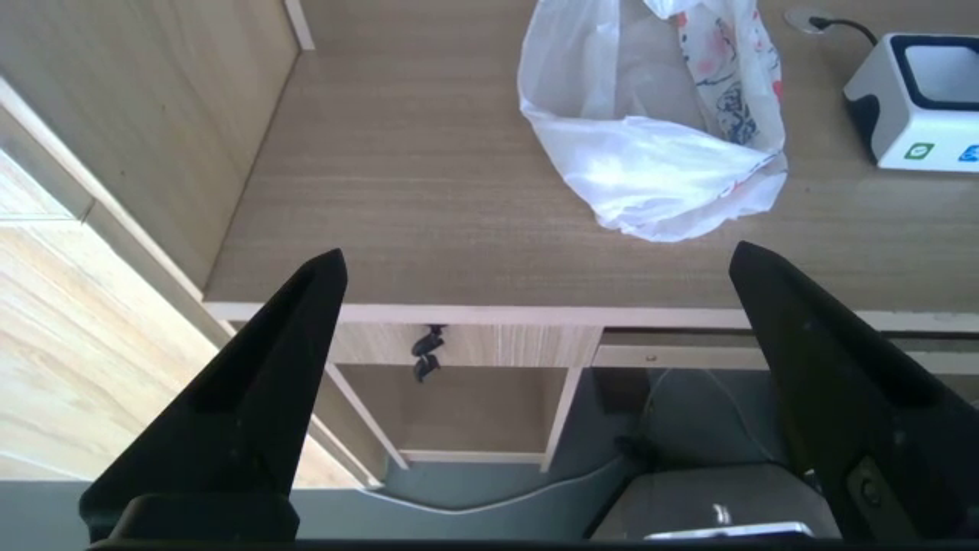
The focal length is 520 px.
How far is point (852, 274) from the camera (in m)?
0.404
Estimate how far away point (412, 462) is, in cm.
103.4
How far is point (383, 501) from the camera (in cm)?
100.2
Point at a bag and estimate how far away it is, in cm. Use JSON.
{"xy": [650, 91], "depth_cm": 52.3}
